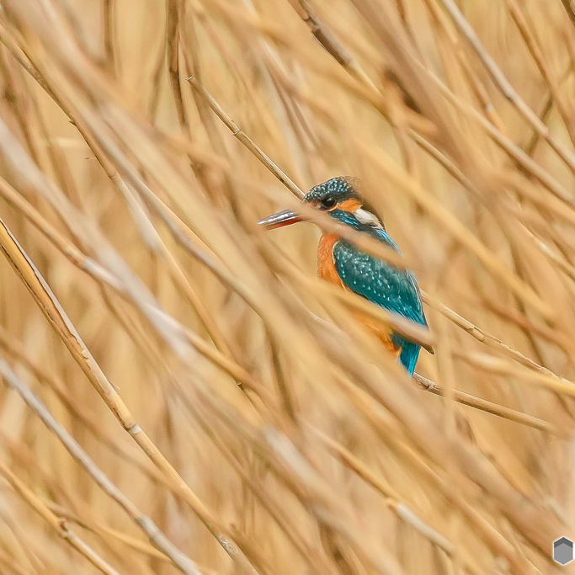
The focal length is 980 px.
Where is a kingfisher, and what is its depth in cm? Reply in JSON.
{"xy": [362, 263], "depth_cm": 62.6}
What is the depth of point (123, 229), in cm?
85.0
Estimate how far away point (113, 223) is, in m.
0.848
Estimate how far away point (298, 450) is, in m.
0.405
